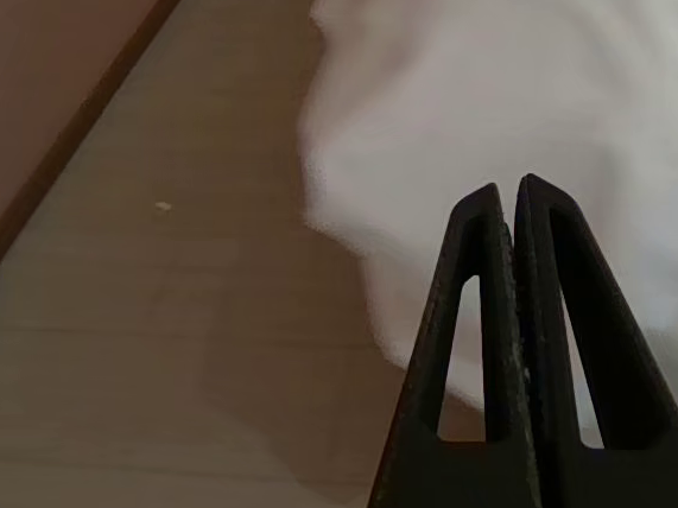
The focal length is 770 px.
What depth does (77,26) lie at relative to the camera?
56.18 inches

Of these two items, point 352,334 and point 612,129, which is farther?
point 352,334

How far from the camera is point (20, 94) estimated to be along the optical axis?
4.213 ft

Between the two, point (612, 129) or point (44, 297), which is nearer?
point (612, 129)

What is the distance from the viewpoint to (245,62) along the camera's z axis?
1.547 metres

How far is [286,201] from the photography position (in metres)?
1.253

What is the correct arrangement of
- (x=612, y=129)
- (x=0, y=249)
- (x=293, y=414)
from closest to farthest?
(x=612, y=129) < (x=293, y=414) < (x=0, y=249)

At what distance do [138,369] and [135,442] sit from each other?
0.358 feet

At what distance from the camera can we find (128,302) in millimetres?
1142

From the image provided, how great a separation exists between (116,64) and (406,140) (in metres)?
1.313

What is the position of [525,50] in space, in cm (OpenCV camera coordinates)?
(9.2, -10.0, 37.1)

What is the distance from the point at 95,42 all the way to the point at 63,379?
69.8 cm

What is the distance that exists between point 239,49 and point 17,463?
91.4cm

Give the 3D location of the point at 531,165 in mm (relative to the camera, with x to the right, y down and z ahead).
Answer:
(91, -41, 354)

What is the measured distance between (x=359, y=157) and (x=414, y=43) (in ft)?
0.239

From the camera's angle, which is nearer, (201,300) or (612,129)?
(612,129)

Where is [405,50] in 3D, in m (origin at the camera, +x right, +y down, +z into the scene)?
(0.034, -0.103, 0.388)

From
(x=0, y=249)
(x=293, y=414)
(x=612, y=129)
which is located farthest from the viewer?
(x=0, y=249)

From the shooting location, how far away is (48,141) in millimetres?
1358

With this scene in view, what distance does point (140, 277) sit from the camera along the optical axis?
117.4cm

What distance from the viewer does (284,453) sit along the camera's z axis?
93.5 cm

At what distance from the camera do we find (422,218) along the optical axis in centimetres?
35.3

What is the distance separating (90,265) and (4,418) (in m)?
0.261
